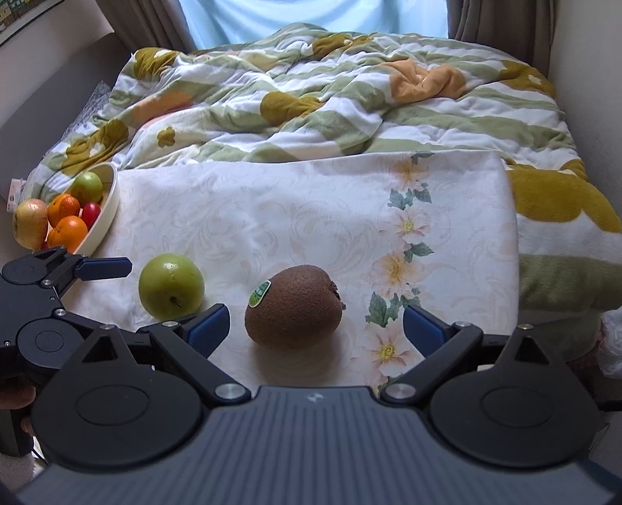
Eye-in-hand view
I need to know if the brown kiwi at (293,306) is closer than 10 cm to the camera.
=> no
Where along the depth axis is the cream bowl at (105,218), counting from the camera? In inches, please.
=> Looks like 10.7 in.
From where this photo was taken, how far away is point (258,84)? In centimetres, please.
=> Estimated at 69.7 cm.
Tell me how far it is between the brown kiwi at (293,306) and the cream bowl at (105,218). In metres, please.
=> Best guess: 0.264 m.
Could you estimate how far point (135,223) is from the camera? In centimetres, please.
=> About 28.9 cm from the camera.
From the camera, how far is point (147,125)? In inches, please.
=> Around 29.8 in.
